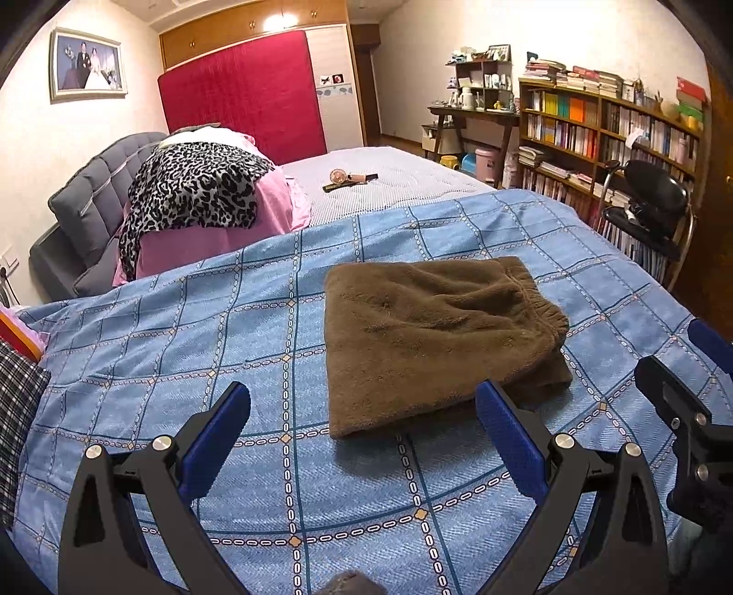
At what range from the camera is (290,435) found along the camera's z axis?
304 millimetres

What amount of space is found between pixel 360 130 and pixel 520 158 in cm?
223.7

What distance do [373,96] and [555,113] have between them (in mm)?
4593

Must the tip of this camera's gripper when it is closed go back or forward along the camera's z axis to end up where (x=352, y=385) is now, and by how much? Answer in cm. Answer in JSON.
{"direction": "forward", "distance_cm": 14.7}

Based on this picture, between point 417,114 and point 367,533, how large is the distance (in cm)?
485.0

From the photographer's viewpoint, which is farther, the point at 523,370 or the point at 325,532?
the point at 523,370

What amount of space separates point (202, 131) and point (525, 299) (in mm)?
2082

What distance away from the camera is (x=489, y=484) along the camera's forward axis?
0.227 meters

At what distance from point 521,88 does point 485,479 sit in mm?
2705

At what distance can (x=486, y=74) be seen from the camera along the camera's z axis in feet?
6.266

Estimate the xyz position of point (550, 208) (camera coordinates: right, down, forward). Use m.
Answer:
(0.516, -0.255, 0.612)

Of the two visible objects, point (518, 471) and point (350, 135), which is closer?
point (518, 471)

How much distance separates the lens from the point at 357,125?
10.713ft

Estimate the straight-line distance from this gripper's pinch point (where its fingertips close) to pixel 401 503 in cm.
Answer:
20.0

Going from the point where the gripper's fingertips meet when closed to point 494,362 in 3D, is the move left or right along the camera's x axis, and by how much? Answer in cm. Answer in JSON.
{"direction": "right", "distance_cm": 14.1}

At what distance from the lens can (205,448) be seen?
0.242 feet

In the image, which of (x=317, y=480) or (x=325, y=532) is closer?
(x=325, y=532)

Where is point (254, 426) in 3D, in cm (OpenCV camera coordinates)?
(-13.5, 15.8, 31.4)

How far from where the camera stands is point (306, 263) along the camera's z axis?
0.555 meters

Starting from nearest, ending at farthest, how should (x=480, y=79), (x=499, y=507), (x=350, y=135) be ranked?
(x=499, y=507) < (x=480, y=79) < (x=350, y=135)

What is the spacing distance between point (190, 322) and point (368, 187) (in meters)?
1.222

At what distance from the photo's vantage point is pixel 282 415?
32.5cm

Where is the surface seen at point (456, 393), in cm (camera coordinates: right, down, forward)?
(9.3, 9.0, 25.5)

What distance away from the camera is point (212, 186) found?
32.61 inches

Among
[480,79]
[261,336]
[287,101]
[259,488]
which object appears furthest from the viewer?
[287,101]

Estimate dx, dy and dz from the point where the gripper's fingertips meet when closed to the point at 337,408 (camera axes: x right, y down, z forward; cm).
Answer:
(-2.4, 7.4, 14.2)

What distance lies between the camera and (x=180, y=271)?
562 millimetres
